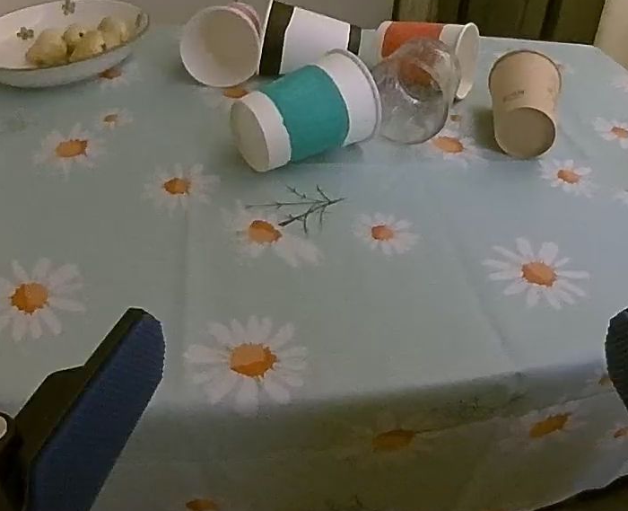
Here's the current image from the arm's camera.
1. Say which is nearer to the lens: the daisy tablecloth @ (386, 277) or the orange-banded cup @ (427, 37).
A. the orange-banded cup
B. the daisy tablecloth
B
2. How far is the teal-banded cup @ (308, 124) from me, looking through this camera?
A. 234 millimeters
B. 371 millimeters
B
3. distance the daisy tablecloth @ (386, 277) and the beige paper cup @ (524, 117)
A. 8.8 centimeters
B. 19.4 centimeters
B
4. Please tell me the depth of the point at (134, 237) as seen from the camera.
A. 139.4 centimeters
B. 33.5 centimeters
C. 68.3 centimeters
B
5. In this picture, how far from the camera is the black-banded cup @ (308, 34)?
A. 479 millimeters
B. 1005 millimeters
A
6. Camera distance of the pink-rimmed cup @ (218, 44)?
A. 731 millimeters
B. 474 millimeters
B
